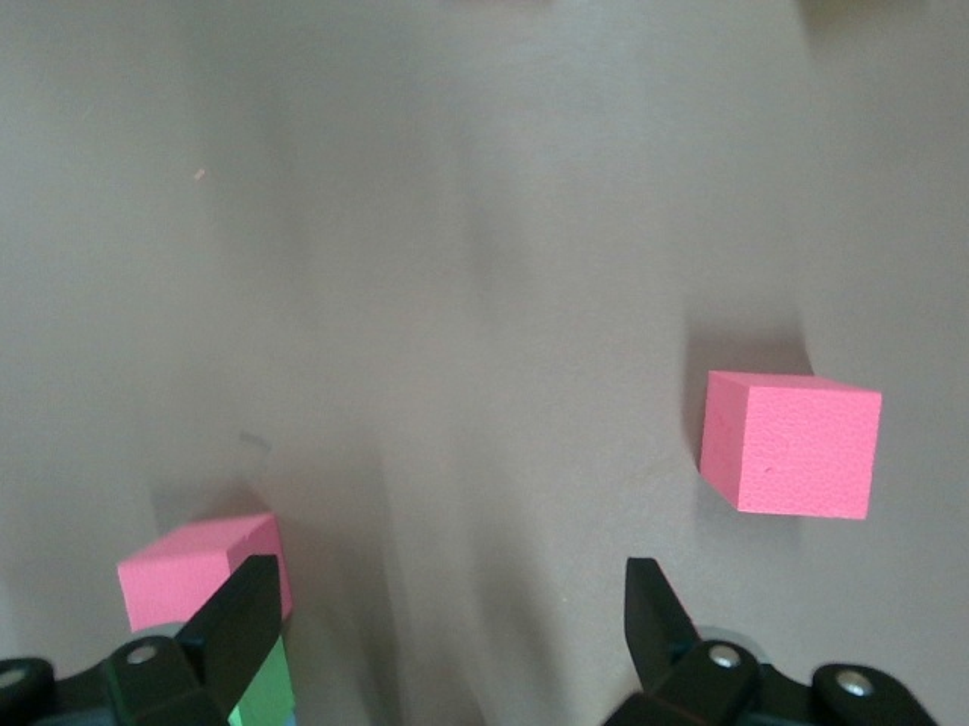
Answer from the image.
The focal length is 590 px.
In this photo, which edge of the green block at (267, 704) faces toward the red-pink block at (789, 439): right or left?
Right.
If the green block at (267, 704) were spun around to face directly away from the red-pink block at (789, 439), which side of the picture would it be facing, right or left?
Left.
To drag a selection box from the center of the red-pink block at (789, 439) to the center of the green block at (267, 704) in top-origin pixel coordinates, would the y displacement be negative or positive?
Positive.
